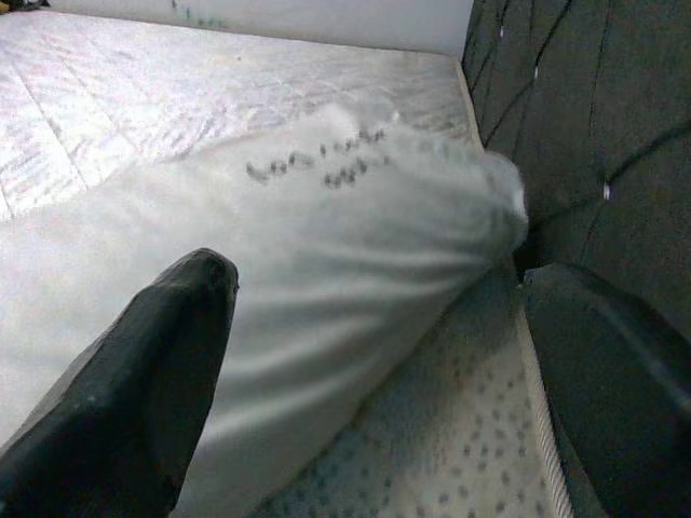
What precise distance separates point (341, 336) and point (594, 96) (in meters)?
0.302

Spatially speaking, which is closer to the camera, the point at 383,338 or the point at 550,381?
the point at 550,381

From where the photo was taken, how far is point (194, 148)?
727mm

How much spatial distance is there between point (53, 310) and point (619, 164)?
0.392m

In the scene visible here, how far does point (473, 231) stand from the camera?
40.4 cm

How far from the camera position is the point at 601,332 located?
2.88 inches

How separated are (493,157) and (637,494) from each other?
0.441m

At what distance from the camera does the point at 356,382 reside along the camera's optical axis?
12.12 inches

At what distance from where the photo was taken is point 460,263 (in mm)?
389

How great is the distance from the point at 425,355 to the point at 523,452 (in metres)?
0.114

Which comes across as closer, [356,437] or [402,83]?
[356,437]

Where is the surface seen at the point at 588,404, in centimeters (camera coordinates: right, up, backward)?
(4.3, -2.6, -7.7)

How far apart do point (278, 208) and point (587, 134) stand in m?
0.277

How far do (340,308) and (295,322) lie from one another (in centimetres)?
3.6

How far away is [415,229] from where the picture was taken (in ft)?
1.202

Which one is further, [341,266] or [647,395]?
[341,266]

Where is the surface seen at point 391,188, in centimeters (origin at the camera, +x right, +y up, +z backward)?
(4.0, 5.8, -37.8)

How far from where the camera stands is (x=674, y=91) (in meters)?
0.275

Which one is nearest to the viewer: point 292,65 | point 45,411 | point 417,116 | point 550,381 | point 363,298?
point 45,411

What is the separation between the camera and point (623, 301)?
74 mm

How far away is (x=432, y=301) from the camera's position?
14.33 inches

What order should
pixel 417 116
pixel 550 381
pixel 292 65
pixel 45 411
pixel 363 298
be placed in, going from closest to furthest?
pixel 45 411 < pixel 550 381 < pixel 363 298 < pixel 417 116 < pixel 292 65

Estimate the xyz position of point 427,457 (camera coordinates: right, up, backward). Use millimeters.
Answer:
(66, -159, -348)
